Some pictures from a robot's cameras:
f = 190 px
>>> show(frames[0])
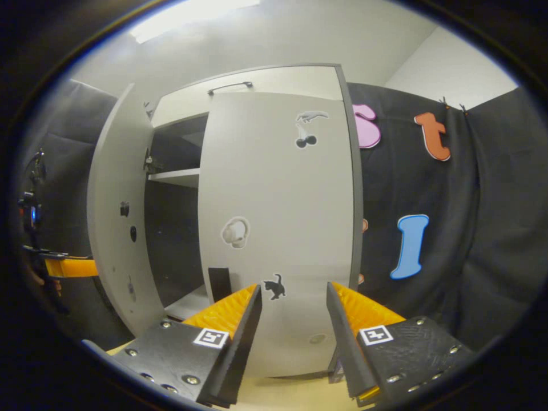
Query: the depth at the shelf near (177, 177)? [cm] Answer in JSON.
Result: {"estimate_cm": 41.4}
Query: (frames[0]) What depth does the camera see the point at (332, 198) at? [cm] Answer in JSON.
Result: {"estimate_cm": 30.9}
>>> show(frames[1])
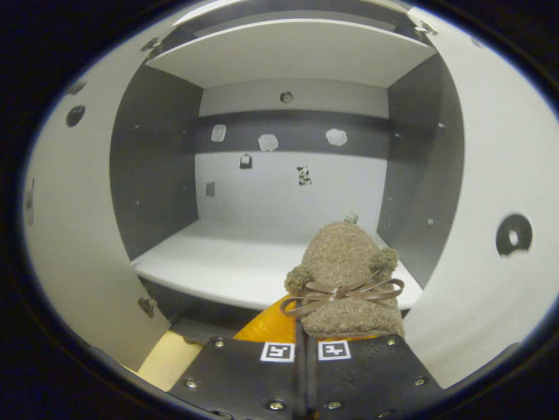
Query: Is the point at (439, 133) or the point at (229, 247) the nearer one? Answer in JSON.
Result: {"estimate": "point at (439, 133)"}
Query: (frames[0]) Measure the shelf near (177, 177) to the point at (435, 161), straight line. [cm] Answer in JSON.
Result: {"estimate_cm": 92.9}
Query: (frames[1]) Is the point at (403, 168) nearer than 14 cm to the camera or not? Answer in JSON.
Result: {"estimate": false}
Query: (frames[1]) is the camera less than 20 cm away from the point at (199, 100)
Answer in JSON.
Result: {"estimate": false}
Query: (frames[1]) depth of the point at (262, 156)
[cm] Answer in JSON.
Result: {"estimate_cm": 43.8}
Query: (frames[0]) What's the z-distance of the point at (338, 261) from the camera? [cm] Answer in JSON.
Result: {"estimate_cm": 30.5}
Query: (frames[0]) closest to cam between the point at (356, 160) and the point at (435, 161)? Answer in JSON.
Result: {"estimate": "point at (356, 160)"}
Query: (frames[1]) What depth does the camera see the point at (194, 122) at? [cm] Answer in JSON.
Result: {"estimate_cm": 41.0}
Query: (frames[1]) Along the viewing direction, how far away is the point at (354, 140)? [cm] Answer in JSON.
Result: {"estimate_cm": 39.0}
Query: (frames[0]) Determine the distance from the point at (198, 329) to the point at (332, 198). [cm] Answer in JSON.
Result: {"estimate_cm": 29.3}
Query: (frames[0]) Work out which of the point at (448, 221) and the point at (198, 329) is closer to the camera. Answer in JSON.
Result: {"estimate": "point at (198, 329)"}
